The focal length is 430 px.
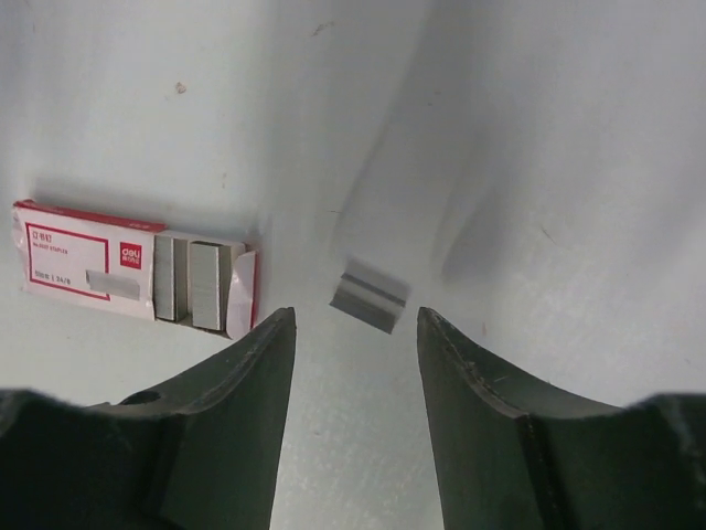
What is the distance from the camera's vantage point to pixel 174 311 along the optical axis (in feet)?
0.595

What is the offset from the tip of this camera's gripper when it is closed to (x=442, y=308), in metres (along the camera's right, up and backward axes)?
(0.033, 0.002, -0.012)

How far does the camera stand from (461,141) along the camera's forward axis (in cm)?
14.3

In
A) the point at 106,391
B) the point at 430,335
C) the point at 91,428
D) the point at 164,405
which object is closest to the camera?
the point at 91,428

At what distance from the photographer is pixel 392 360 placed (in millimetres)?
172

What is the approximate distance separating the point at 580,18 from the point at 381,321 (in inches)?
4.65

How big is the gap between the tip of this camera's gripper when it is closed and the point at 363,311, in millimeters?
20

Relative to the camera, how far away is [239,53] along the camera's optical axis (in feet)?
0.498

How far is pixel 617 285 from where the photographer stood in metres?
0.143

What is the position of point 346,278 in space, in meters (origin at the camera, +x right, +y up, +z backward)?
(-0.004, -0.004, -0.167)

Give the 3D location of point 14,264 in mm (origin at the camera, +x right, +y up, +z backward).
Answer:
(-165, 2, -205)

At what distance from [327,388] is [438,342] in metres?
0.089

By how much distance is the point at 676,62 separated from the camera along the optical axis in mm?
122

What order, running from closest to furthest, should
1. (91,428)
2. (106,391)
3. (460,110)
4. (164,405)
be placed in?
1. (91,428)
2. (164,405)
3. (460,110)
4. (106,391)

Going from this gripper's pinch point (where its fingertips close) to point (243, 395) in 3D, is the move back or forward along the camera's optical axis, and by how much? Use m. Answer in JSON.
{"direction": "back", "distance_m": 0.067}

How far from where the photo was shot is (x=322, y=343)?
17.8 centimetres

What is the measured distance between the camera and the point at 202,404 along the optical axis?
0.069 metres

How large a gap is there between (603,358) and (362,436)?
101mm

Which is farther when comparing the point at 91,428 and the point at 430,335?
the point at 430,335

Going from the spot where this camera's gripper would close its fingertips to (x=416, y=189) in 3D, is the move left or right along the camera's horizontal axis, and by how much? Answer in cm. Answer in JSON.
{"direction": "right", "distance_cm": 2.2}

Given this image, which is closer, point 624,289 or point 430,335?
point 430,335

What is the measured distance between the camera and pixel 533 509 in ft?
0.191

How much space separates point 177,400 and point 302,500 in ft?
0.526

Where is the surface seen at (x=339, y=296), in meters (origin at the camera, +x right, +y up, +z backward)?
(-0.007, -0.011, -0.170)

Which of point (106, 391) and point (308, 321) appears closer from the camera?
point (308, 321)

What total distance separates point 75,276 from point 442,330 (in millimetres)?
162

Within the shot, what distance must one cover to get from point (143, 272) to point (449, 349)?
5.27 inches
